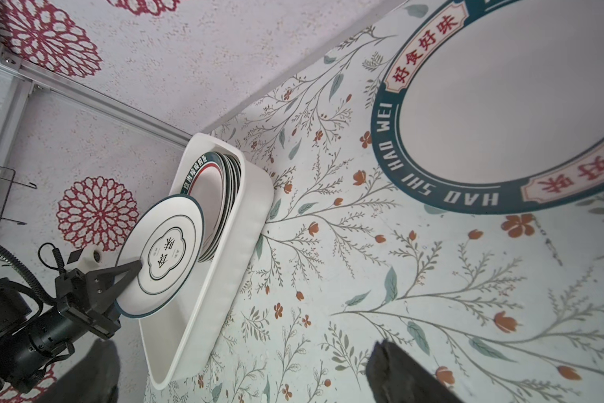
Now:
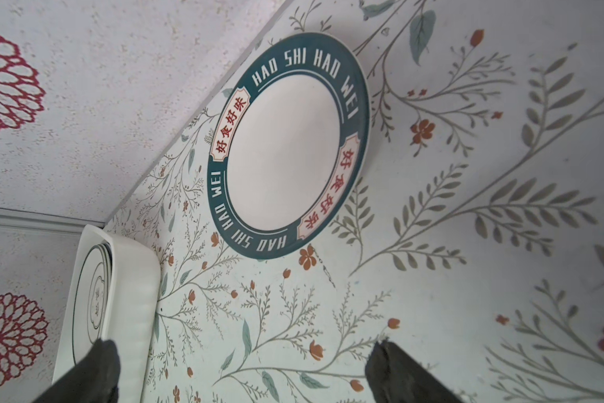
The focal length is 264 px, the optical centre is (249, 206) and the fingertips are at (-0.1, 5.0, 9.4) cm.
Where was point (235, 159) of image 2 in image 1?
[418, 94]
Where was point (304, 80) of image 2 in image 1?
out of view
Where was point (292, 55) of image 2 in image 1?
out of view
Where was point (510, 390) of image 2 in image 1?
out of view
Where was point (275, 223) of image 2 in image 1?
[478, 176]
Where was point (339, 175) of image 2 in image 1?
out of view
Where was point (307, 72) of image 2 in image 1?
out of view
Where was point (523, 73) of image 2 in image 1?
out of view
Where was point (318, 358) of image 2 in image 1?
[507, 330]
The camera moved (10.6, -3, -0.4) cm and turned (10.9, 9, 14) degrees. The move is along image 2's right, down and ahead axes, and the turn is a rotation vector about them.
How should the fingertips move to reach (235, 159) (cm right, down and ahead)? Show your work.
In image 1: (418, 94)
Lens distortion: small
With the camera's turn undone = (418, 94) rotated by (-10.9, -9, -14) degrees = (335, 128)
Shift in x = 335 - 235 = 100 px
Pixels from centre = 335 - 249 = 86 px
Depth = (focal length * move right - pixels from centre * move ahead) / shift = (264 * 10.6 - 86 * (-0.4)) / 100 = (2798.4 - (-34.4)) / 100 = 2832.8 / 100 = 28.3 cm
Right of the camera ≈ -1.5 cm
Down from the camera ≈ -4.7 cm
From the fingertips = (right, down, depth) - fingertips = (-1.5, -4.7, 28.3) - (-0.1, 5.0, 9.4) = (-1.4, -9.7, 18.9) cm
Between the fingers? no
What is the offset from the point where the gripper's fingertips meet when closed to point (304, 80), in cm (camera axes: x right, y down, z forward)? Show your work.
In image 1: out of view, so can't triangulate
Depth ≈ 22.3 cm
Right of the camera ≈ 4.6 cm
Down from the camera ≈ -9.9 cm
From the fingertips = (right, down, depth) - fingertips = (4.6, -9.9, 22.3) - (-0.1, 5.0, 9.4) = (4.7, -14.9, 12.9) cm
Between the fingers? no
